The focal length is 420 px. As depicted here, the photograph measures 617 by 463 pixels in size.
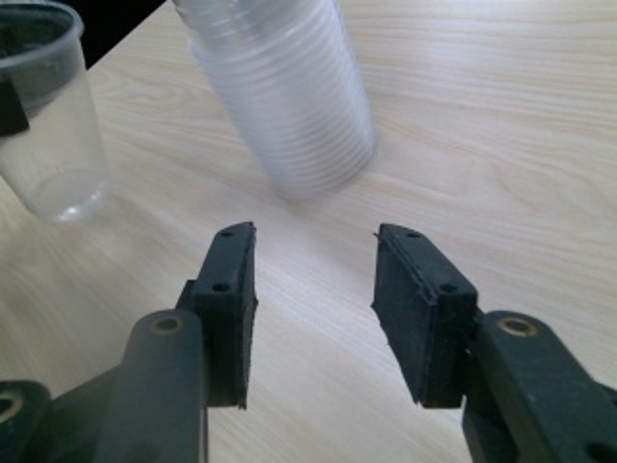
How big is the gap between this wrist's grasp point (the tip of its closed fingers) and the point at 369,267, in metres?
0.090

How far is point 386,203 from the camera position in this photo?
8.52 inches

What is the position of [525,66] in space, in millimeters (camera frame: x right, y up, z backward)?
(119, 91, -239)

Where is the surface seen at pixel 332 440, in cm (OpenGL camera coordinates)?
(0.9, -7.9, -16.0)

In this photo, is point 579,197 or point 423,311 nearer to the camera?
point 423,311

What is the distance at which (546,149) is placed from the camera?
20.3 centimetres

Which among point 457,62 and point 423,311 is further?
point 457,62

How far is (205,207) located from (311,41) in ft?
0.423

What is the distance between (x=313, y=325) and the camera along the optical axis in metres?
0.190

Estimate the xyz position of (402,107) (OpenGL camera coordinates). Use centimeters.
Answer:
(5.5, 7.4, -25.5)

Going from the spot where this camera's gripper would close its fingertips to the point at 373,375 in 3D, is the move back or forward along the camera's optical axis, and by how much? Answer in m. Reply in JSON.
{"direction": "forward", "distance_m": 0.056}

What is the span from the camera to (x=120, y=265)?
261mm

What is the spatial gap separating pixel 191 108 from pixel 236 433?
26.3cm

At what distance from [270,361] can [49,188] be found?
0.437 feet

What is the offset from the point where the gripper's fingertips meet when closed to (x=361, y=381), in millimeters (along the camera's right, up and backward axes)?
(20, -53, -56)

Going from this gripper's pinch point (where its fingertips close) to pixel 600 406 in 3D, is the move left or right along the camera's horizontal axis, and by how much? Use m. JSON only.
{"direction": "right", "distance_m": 0.035}

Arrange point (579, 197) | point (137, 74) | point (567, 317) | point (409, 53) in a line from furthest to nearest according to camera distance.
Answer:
point (137, 74), point (409, 53), point (579, 197), point (567, 317)

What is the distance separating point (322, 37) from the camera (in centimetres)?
17.9

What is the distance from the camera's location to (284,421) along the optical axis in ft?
0.556

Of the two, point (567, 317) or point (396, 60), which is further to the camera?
point (396, 60)

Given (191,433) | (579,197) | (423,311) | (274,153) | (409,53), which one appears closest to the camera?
(191,433)

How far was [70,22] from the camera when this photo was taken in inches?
7.30

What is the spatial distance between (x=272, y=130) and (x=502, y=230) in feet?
0.369

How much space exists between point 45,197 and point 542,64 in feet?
0.883

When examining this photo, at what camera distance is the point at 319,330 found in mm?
188

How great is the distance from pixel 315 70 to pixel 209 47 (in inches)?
1.83

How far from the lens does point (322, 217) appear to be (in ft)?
0.742
